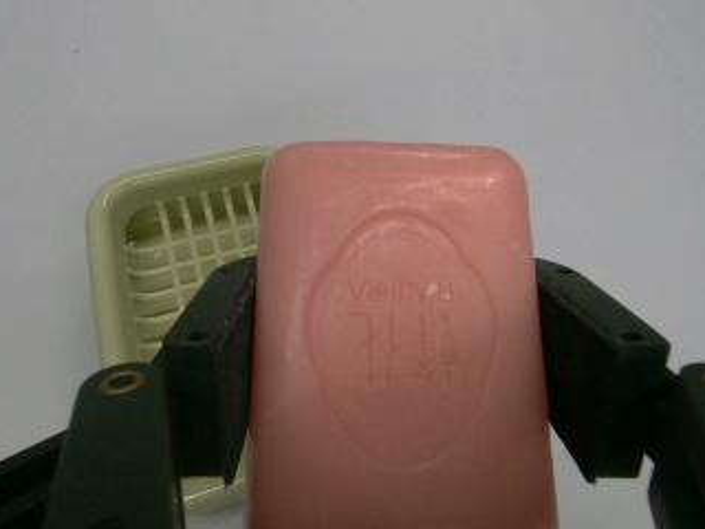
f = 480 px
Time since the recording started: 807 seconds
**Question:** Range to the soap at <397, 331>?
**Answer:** Roughly 7.9cm from the viewpoint.

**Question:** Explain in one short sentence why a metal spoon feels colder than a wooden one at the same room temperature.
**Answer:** Metal conducts heat away from your hand faster than wood does.

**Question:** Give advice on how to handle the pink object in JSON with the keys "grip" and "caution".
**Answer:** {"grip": "hold it by its two long sides with moderate, even pressure", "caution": "keep it dry, since it gets slippery when wet, and avoid squeezing hard enough to dent it"}

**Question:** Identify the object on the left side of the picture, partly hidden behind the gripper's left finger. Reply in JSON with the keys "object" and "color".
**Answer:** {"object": "slatted plastic tray, like a soap dish", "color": "light green"}

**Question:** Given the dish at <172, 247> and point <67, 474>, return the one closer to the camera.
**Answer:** Should be point <67, 474>.

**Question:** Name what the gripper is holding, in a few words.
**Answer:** A pink bar of soap

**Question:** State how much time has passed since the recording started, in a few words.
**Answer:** 807 seconds

